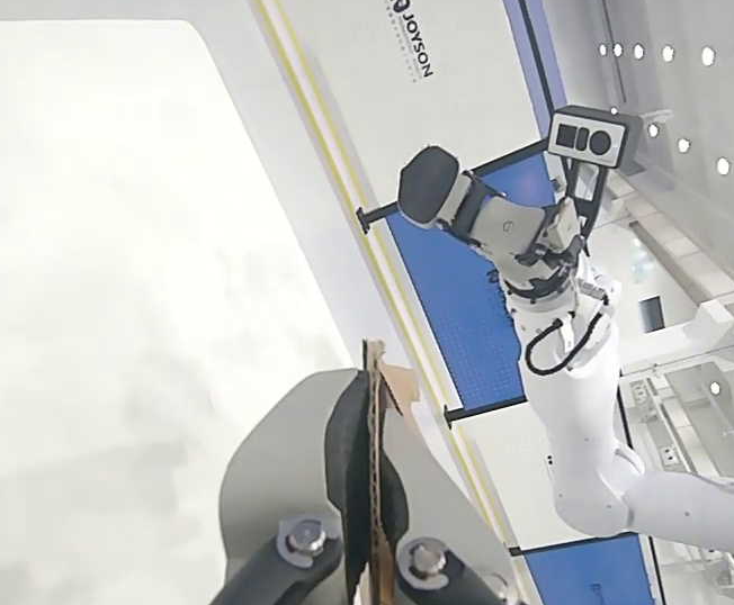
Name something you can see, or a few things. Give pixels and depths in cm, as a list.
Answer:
- carton (372, 533): 10.4 cm

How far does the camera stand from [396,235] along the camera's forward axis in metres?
3.419

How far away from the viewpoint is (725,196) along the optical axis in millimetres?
6049

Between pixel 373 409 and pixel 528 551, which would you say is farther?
pixel 528 551

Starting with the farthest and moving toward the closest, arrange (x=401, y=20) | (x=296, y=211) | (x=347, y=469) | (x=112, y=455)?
(x=401, y=20) → (x=296, y=211) → (x=112, y=455) → (x=347, y=469)

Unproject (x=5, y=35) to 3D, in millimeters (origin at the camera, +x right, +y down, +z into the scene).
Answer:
(-238, -176, 383)

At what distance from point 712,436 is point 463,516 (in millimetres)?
6711

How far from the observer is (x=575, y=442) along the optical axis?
22.84 inches

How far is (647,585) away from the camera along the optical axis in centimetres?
376.9

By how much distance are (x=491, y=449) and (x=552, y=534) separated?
3.101 ft

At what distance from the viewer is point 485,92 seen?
2953 millimetres

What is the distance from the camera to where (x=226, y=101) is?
685 millimetres

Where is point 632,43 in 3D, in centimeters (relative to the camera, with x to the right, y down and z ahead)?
(301.7, -293.1, 664.4)

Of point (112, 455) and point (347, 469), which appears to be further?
point (112, 455)

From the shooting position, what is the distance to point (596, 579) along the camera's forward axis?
154.18 inches

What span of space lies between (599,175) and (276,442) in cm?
44.4

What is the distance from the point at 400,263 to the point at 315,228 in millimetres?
903

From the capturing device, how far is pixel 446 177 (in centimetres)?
45.4
